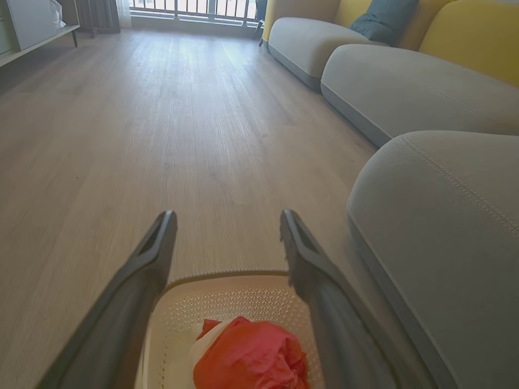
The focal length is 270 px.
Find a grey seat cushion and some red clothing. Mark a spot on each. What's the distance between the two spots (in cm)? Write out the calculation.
Grey seat cushion: at (467, 204), depth: about 40.6 cm
Red clothing: at (253, 358), depth: about 37.7 cm
Difference across the image: about 40.4 cm
Depth difference = 40.6 - 37.7 = 2.9 cm
Total distance = sqrt(difference across the image^2 + depth difference^2) = sqrt(40.4^2 + 2.9^2) = 40.5 cm
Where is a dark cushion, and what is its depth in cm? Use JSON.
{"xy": [380, 23], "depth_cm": 169.9}
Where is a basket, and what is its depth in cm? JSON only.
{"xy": [258, 297], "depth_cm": 50.5}
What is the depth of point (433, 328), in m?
0.435
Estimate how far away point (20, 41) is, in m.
1.320
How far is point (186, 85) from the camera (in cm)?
166.1
